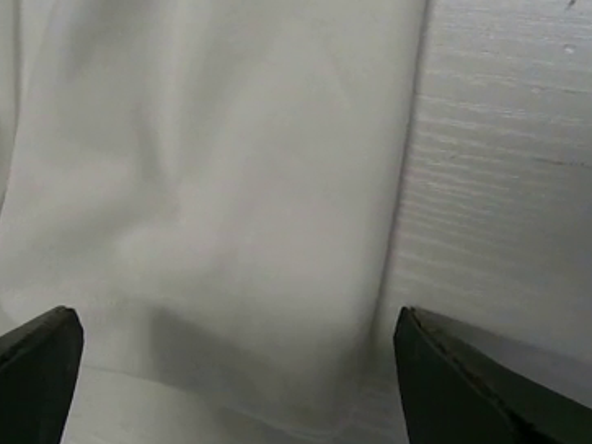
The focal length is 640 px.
> Tell me which of pixel column 569, row 102 and pixel column 170, row 372 sits nearer to the lens.
pixel column 569, row 102
> Ranking pixel column 457, row 157 and pixel column 167, row 56 by distance from the camera, which comes out farther?
pixel column 167, row 56
> Along the viewing direction, how far away is pixel column 483, row 309 (centimetres)? Number only.
14.0
> which is nearer, pixel column 473, row 397 or pixel column 206, row 8
pixel column 473, row 397
> How distant is pixel column 457, row 157 from pixel column 170, row 372 (centimetres)? Number only.
10.0
